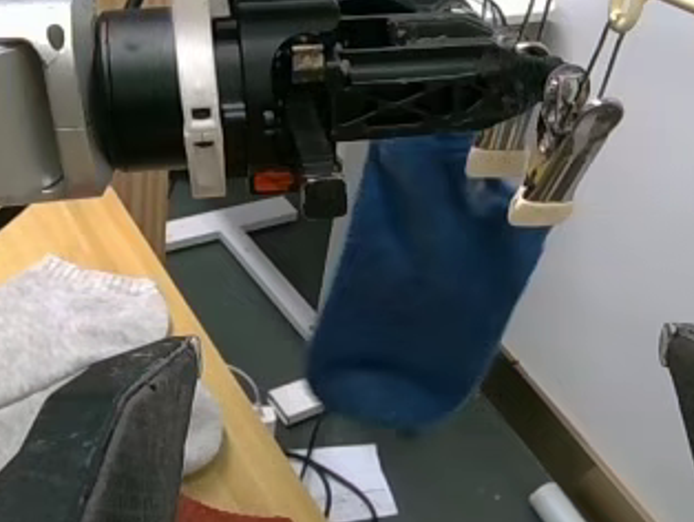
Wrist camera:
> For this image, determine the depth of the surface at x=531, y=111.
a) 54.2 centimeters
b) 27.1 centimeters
b
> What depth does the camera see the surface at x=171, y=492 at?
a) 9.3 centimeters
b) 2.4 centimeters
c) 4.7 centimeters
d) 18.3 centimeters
a
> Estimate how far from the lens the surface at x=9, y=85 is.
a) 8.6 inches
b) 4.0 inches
a
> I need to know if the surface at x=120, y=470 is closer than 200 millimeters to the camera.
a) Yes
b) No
a
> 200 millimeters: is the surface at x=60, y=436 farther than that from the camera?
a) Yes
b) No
b
